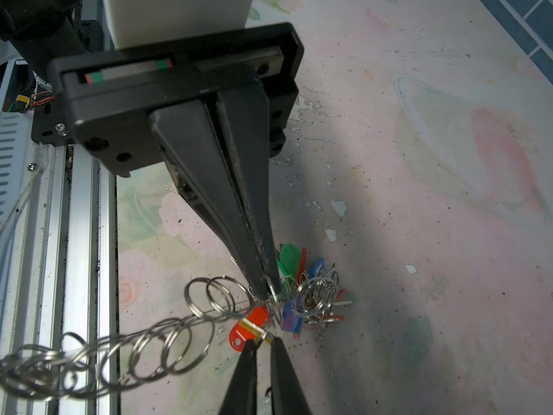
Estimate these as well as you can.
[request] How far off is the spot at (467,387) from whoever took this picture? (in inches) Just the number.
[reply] 9.1
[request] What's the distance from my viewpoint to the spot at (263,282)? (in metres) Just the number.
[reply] 0.089
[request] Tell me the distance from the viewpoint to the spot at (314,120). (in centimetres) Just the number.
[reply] 33.2
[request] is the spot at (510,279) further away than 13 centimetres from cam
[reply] Yes
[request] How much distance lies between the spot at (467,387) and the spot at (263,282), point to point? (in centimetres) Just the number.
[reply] 27.2
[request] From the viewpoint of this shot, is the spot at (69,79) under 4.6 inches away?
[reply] Yes
